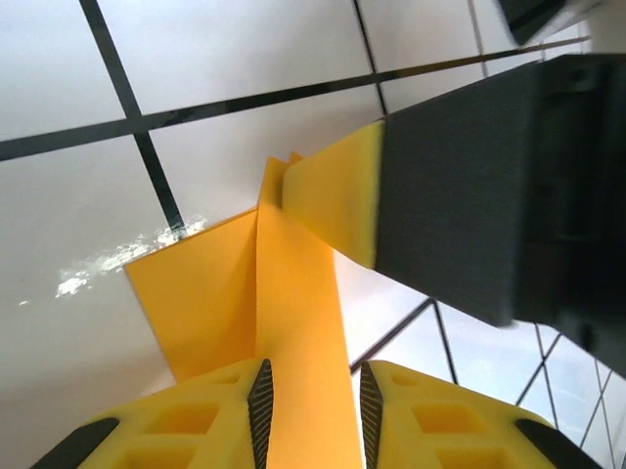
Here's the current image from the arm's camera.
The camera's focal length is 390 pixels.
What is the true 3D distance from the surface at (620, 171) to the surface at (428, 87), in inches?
Around 4.5 inches
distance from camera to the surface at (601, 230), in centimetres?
Around 8.7 centimetres
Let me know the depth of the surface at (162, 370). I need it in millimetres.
Around 100 millimetres
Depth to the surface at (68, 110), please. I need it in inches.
Around 3.5 inches
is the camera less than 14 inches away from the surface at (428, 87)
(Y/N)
Y
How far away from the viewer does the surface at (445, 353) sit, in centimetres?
Around 18.4 centimetres
